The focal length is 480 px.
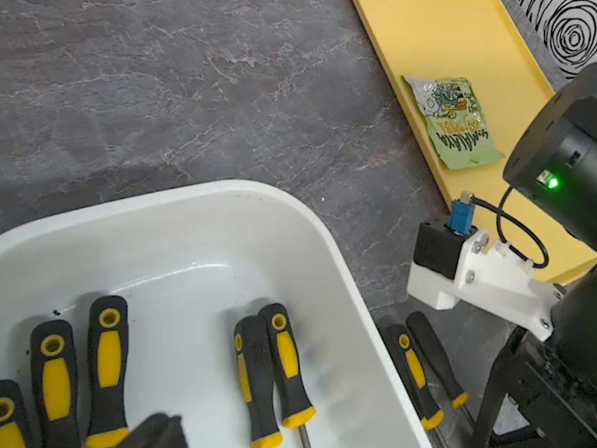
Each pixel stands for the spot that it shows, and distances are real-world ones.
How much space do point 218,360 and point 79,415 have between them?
0.062 metres

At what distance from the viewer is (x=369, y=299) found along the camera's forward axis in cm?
33.6

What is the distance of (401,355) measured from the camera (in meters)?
0.309

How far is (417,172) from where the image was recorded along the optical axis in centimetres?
40.7

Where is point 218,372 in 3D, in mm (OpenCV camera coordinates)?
(-37, 71, 278)

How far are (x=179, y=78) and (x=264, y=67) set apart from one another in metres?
0.067

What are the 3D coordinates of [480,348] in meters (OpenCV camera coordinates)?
(0.139, 0.088, 0.357)

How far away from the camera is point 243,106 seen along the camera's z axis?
363 mm

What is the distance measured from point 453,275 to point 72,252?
188 mm

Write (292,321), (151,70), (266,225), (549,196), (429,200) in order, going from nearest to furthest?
(549,196), (266,225), (292,321), (151,70), (429,200)

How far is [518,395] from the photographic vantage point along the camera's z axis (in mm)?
238

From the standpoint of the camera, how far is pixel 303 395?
27.8 centimetres

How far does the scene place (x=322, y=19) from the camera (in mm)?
443

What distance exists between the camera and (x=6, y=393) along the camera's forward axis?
232mm

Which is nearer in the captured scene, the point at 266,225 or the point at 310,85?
the point at 266,225

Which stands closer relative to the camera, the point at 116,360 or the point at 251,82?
the point at 116,360

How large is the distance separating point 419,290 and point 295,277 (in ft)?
0.250

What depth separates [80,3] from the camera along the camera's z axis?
1.131ft

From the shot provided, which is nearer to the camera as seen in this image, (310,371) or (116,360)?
(116,360)

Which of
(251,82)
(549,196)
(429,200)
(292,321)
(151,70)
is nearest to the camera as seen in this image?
(549,196)

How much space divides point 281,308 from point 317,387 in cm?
4.6

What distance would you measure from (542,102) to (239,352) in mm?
471

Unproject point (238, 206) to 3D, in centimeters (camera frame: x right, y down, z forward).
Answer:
(-2.8, -1.0, 26.3)
